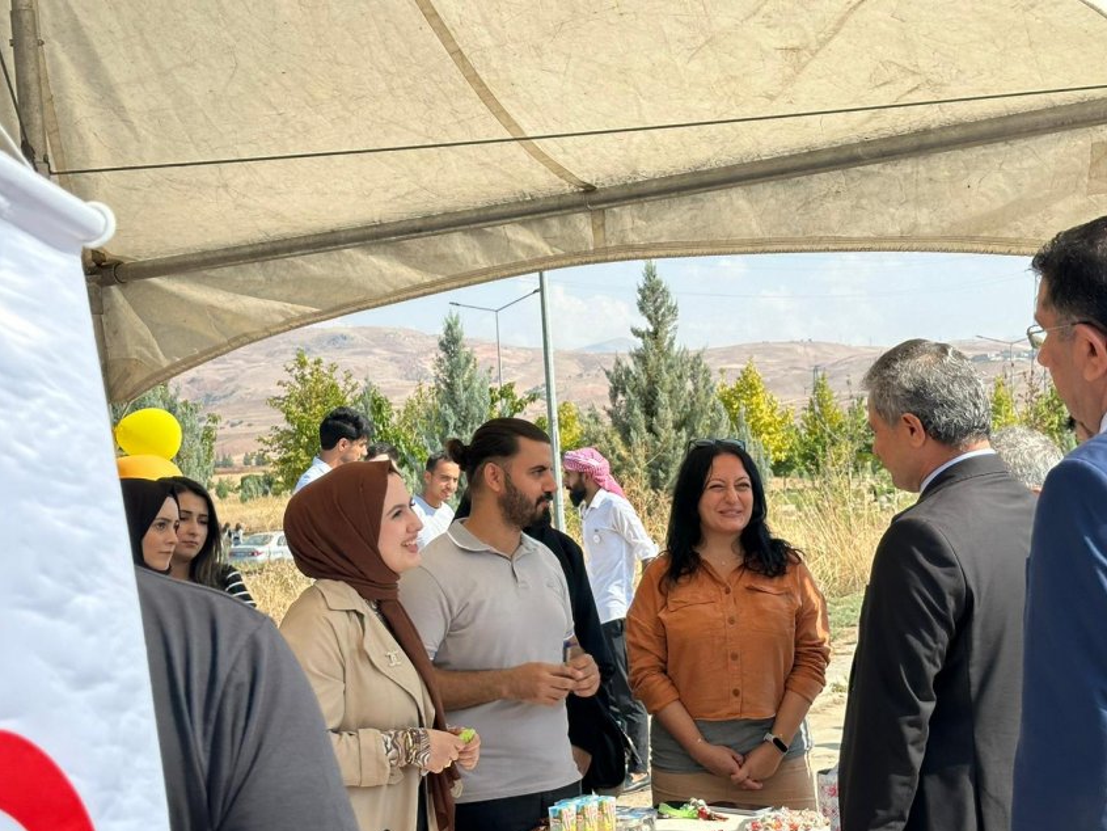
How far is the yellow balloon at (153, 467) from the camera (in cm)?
449.6
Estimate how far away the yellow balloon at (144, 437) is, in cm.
518.0
